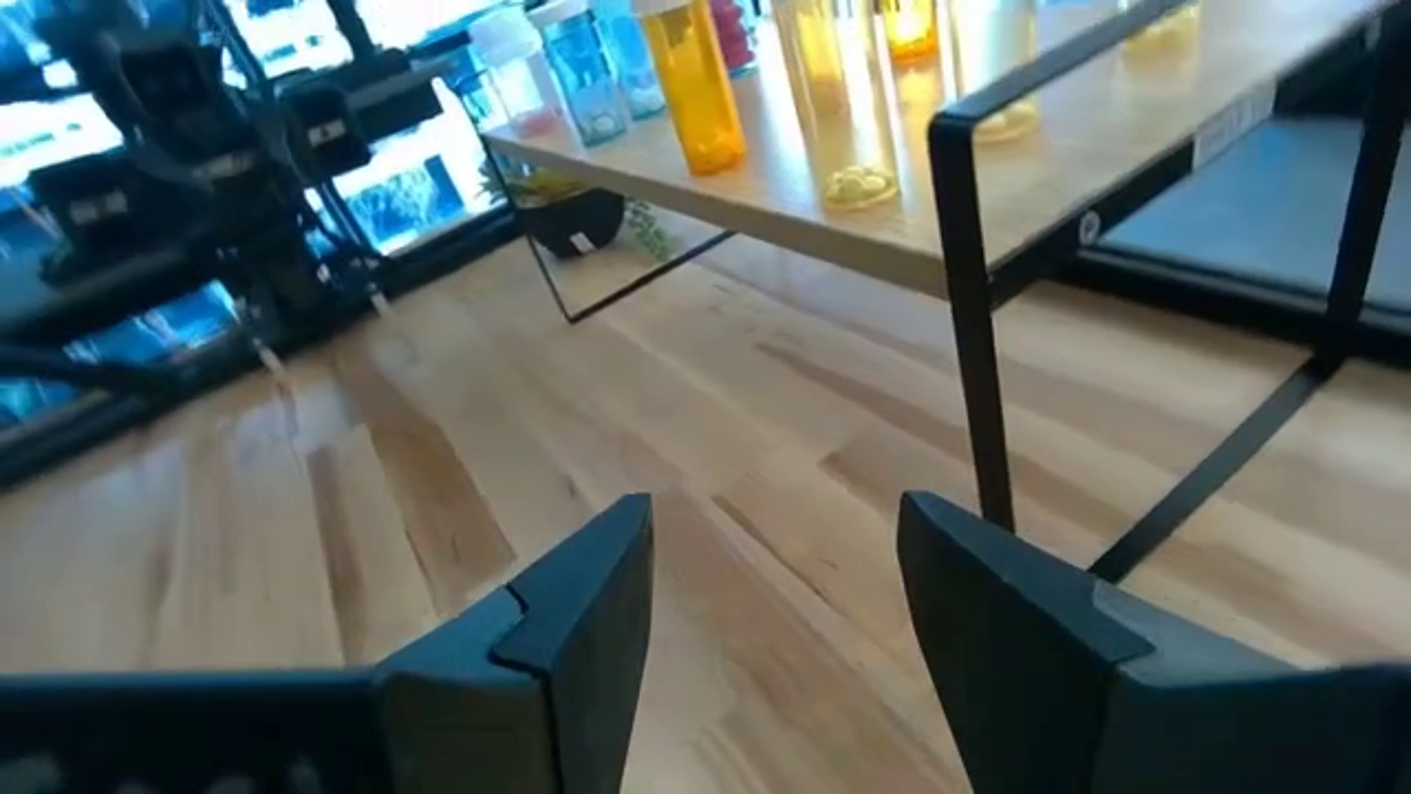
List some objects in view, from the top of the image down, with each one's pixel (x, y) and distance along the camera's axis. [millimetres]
1. clear yellow bottle: [680, 36], 228 mm
2. blue plastic bottle: [625, 40], 336 mm
3. clear pink bottle: [505, 40], 375 mm
4. blue plastic bottle: [576, 54], 329 mm
5. clear yellow bottle: [843, 111], 268 mm
6. green plant: [525, 186], 605 mm
7. black plant pot: [596, 217], 629 mm
8. green plant: [642, 223], 629 mm

